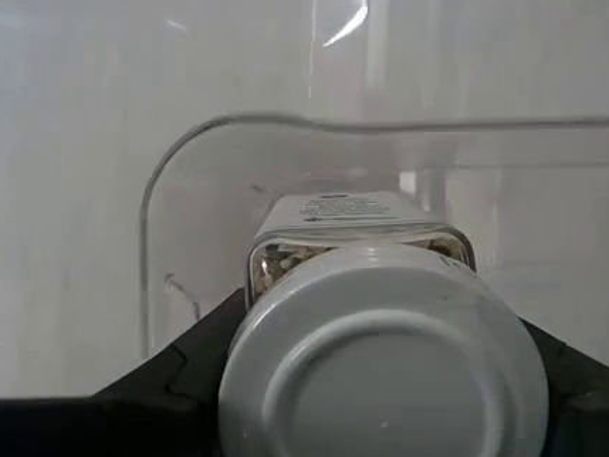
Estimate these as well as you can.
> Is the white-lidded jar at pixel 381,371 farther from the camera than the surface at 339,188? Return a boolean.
false
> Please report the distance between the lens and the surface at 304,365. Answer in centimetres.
Looks like 6.2 cm.
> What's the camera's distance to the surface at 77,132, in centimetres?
Its depth is about 24.0 cm.
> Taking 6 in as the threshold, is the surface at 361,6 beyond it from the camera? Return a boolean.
true
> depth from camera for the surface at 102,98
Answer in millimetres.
238 mm from the camera.
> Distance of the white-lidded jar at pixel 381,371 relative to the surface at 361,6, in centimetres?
It's about 21.1 cm.
